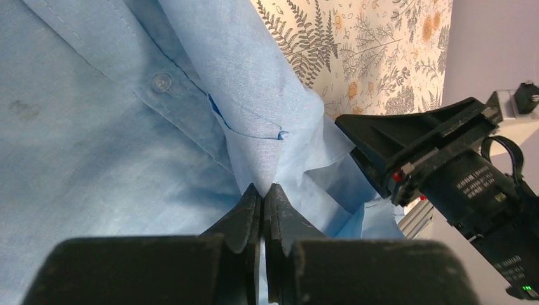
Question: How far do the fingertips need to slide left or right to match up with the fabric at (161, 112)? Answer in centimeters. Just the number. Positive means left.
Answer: +6.4

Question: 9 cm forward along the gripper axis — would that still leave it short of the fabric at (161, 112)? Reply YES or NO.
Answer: NO.

